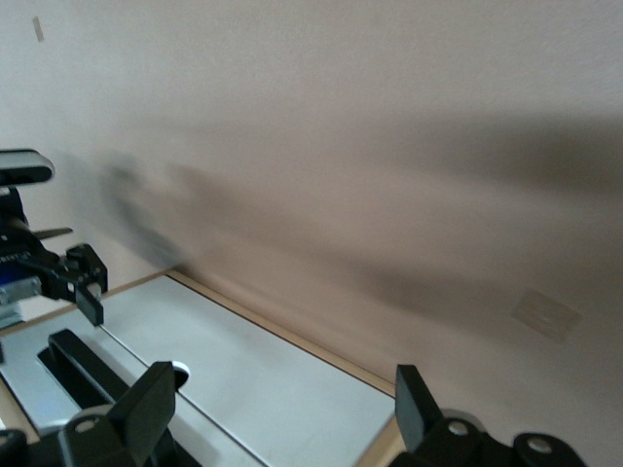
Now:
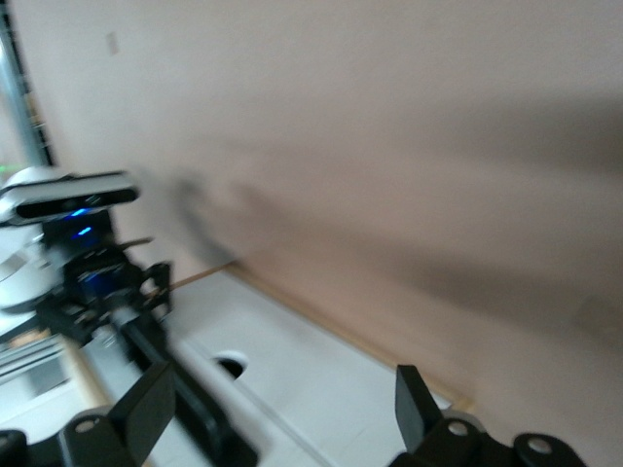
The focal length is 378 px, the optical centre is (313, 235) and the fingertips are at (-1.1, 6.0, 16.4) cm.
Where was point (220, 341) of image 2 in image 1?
[159, 349]
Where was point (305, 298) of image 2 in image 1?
[253, 302]
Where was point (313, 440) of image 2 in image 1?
[261, 449]
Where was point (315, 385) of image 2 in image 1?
[264, 392]
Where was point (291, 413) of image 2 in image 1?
[238, 422]
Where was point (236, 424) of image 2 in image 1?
[178, 437]
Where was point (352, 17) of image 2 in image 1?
[298, 11]
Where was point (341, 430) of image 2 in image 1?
[291, 437]
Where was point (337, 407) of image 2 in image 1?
[287, 413]
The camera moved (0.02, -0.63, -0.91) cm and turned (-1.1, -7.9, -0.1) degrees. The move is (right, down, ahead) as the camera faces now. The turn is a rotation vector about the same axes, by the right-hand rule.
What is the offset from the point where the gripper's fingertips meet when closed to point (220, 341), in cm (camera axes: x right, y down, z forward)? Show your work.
In image 1: (159, 349)
Lens distortion: small
With the camera's turn undone = (159, 349) rotated by (1.1, 7.9, 0.1) degrees = (217, 336)
Parallax in y = 336 - 341 = -5 px, too small to triangulate
Depth ~ 35.7 cm
Right of the camera ~ -8.9 cm
Down from the camera ~ 10.2 cm
Offset = (right, down, depth) - fingertips = (-8.9, 10.2, 35.7) - (-1.1, 6.0, 16.4) = (-7.8, 4.2, 19.3) cm
Between the fingers? no
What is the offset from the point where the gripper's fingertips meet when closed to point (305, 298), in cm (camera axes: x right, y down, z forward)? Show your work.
In image 1: (253, 302)
Lens distortion: small
With the camera's turn undone = (253, 302) rotated by (1.1, 7.9, 0.1) degrees = (306, 294)
Parallax in y = 294 - 298 = -4 px, too small to triangulate
Depth ~ 40.1 cm
Right of the camera = (x - centre x) * depth / focal length = (305 - 313) * 40.1 / 378 = -0.8 cm
Down from the camera = (y - centre y) * depth / focal length = (298 - 235) * 40.1 / 378 = 6.7 cm
Offset = (right, down, depth) - fingertips = (-0.8, 6.7, 40.1) - (-1.1, 6.0, 16.4) = (0.3, 0.7, 23.7) cm
Between the fingers? no
